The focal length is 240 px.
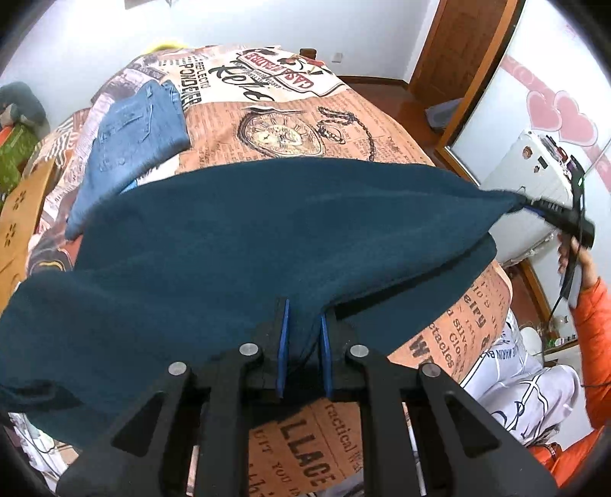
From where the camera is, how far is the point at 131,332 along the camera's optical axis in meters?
0.12

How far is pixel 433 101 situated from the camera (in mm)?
1596

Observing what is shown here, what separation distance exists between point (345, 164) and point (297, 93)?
0.932 feet

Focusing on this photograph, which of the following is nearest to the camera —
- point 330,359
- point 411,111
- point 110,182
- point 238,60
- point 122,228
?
point 330,359

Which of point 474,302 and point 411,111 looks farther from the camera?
point 411,111

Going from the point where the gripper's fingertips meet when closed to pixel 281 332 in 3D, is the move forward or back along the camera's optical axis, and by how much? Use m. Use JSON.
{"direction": "back", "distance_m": 0.046}

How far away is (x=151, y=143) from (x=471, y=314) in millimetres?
425

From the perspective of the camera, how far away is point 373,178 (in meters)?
0.25

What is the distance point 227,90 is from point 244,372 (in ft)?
1.60

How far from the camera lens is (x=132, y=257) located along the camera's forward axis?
157mm

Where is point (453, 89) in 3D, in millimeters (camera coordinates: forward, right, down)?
(1353, 1237, -1324)

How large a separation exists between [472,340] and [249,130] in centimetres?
37.3

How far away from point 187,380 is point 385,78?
2485mm

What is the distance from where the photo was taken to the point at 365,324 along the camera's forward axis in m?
0.14

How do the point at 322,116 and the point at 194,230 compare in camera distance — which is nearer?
the point at 194,230

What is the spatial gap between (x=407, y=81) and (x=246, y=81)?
2170mm

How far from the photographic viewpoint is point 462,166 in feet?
3.70

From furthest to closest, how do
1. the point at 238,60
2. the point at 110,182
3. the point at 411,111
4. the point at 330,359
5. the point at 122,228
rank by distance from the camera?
the point at 411,111
the point at 238,60
the point at 110,182
the point at 122,228
the point at 330,359

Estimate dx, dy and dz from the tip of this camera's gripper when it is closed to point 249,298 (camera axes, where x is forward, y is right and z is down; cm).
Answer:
(2.4, -3.8, 0.1)

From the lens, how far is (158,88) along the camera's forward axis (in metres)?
0.30

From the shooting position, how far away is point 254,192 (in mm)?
208

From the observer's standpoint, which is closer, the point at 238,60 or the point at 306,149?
the point at 306,149

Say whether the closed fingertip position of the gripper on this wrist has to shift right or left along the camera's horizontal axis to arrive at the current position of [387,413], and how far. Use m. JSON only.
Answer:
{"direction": "right", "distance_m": 0.021}

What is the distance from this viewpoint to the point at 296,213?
7.92 inches

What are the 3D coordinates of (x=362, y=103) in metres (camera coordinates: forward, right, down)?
(0.404, 0.114, -0.289)

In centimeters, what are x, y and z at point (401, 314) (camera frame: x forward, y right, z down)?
(15.4, 6.8, 4.9)

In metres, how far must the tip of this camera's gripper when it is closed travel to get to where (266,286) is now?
0.04
